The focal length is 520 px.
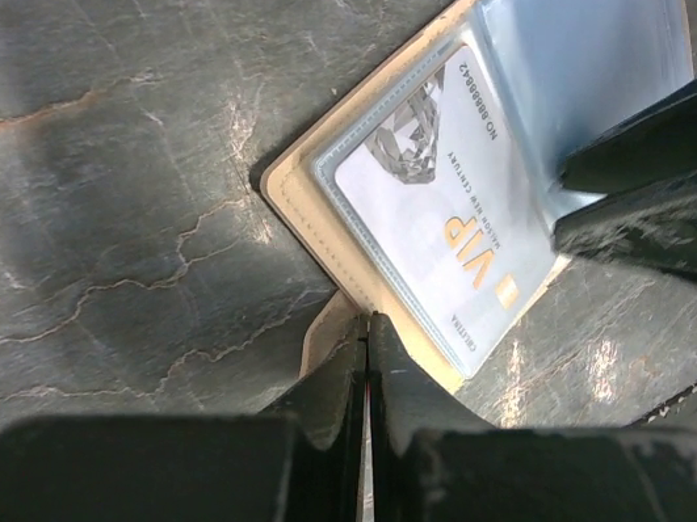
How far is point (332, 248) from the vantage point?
139mm

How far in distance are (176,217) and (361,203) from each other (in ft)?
0.152

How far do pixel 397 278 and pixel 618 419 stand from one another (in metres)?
0.179

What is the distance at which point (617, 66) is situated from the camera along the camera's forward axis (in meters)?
0.174

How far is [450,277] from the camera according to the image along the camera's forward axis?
0.159m

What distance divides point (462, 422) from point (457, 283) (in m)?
0.086

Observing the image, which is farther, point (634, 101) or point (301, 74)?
point (634, 101)

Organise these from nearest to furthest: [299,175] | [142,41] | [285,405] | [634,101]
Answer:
[285,405] < [142,41] < [299,175] < [634,101]

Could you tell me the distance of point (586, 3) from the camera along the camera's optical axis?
0.518ft

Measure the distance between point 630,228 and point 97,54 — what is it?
0.436ft

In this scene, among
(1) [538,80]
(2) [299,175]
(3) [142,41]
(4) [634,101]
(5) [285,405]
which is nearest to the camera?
(5) [285,405]

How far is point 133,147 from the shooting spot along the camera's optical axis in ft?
0.362

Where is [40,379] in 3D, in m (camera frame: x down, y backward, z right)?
(0.026, -0.115, -0.068)

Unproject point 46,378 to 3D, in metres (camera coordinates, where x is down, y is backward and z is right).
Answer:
(0.026, -0.116, -0.067)

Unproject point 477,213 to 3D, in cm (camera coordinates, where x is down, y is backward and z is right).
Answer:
(-1.5, -15.7, 4.0)

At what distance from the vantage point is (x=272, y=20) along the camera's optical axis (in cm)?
11.6

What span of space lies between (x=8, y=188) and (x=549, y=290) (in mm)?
172

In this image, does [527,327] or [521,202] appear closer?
[521,202]

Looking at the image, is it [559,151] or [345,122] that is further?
[559,151]

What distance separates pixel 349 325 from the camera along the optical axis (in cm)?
13.9

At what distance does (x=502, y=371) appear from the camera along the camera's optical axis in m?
0.194

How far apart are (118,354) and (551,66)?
14.9 cm

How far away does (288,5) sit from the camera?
0.383 feet
